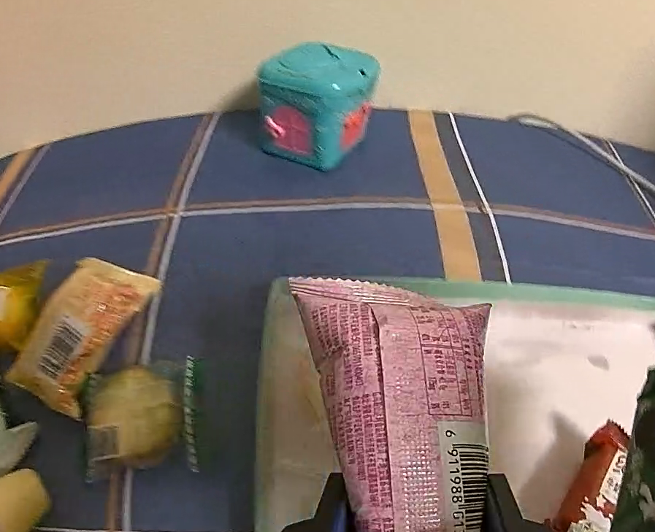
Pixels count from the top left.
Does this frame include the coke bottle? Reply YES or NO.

NO.

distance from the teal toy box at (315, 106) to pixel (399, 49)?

Estimated: 0.145 m.

